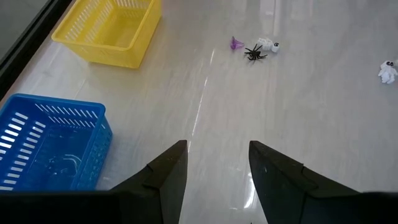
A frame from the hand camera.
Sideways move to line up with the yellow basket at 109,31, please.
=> Taken left-right from the claw, the yellow basket at 109,31 is located 167 millimetres left.
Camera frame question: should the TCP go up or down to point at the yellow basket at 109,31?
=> To line up on the yellow basket at 109,31, the camera view shows the gripper should go up.
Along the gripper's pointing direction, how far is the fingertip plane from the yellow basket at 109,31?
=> Along the tool axis, the yellow basket at 109,31 sits beyond the tool tip by 271 millimetres.
